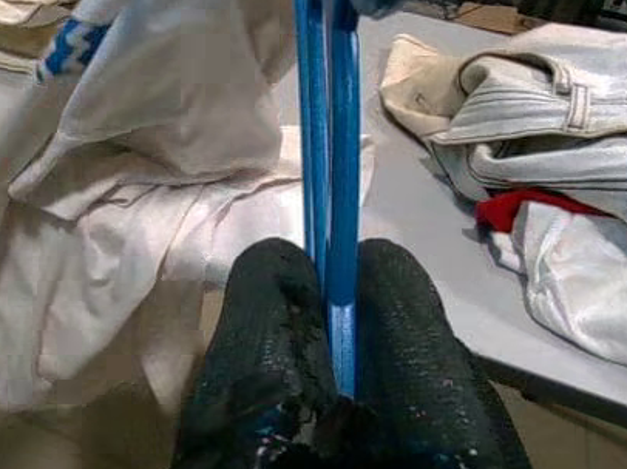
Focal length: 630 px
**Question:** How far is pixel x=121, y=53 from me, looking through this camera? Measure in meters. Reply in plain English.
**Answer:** Pixel x=121, y=53 appears at a camera distance of 0.292 meters.

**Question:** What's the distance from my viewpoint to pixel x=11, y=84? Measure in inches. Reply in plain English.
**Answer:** From the lens, pixel x=11, y=84 is about 20.7 inches away.

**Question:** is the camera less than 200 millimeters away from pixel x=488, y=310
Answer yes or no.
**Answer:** no

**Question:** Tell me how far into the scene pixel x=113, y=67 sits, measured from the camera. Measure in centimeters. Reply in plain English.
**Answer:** Measured from the camera, pixel x=113, y=67 is 29.7 centimeters away.

